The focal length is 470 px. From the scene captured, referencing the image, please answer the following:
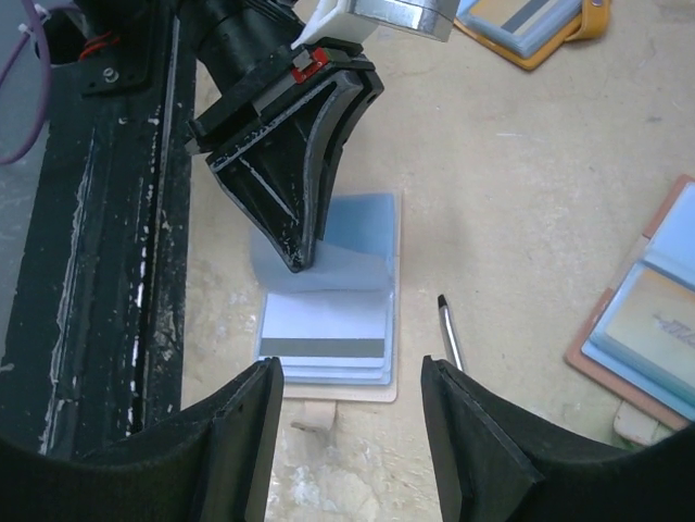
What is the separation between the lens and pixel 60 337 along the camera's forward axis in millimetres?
363

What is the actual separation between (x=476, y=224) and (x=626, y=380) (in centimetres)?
13.9

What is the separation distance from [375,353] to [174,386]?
14.8 centimetres

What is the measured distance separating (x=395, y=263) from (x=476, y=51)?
0.20m

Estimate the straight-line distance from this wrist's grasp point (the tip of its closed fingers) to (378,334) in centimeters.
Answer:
17.8

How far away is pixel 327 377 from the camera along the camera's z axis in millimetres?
319

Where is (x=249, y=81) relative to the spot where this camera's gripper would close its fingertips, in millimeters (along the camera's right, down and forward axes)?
(-51, -118, 90)

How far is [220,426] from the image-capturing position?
0.282ft

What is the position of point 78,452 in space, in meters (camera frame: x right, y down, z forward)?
(-0.189, 0.135, 0.330)

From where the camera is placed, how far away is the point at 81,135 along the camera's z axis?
1.441 ft

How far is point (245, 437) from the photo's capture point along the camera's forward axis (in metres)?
0.10

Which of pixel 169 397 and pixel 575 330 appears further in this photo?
pixel 169 397

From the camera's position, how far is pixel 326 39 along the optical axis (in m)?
0.23

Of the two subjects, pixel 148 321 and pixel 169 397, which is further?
pixel 148 321

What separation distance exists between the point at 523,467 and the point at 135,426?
1.099ft

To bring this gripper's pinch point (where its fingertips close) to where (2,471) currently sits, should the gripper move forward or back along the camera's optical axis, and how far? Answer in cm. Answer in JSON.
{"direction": "back", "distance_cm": 10.9}

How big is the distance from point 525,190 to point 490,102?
8.4cm

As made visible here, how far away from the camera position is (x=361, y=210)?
1.189 ft

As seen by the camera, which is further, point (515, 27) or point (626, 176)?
point (515, 27)

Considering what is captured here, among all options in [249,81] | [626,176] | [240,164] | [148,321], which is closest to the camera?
[249,81]

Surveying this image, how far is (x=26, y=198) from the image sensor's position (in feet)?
1.39

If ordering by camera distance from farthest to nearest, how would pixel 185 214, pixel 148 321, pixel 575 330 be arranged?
pixel 185 214, pixel 148 321, pixel 575 330

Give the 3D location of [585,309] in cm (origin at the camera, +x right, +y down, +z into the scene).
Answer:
(15.7, 3.2, 30.6)

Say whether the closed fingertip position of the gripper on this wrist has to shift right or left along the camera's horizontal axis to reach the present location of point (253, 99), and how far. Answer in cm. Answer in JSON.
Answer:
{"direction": "left", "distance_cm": 5.0}

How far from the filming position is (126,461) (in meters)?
0.06

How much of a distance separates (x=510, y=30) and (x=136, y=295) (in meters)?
0.37

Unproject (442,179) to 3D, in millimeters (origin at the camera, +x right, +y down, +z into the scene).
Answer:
(73, -62, 361)
